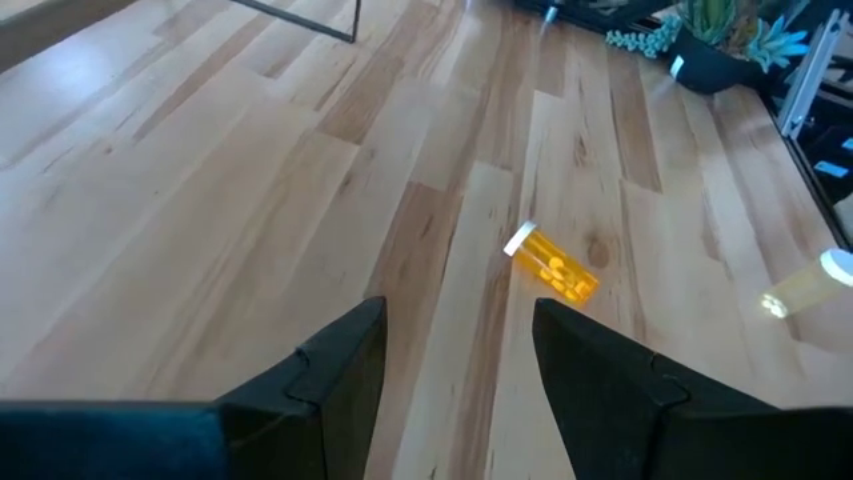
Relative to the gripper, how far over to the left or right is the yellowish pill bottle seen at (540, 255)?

right 6.5 cm

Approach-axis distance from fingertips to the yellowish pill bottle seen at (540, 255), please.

17.9 cm

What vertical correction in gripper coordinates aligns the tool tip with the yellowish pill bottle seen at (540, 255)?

down 5.3 cm

